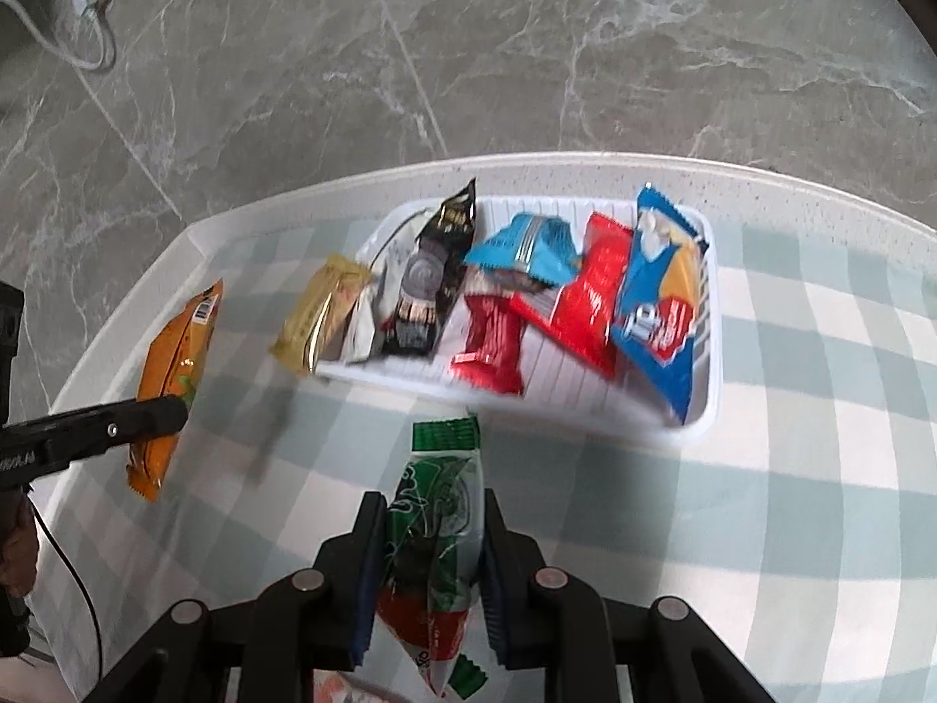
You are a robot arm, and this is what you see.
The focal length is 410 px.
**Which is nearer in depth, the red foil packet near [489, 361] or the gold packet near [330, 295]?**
The red foil packet

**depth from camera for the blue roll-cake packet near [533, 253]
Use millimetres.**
Approx. 218 mm

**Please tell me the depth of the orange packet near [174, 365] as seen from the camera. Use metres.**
Approx. 0.203 m

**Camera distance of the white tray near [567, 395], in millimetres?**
Approx. 219 mm

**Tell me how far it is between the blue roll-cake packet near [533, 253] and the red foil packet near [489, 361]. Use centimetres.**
Approx. 6.8 cm

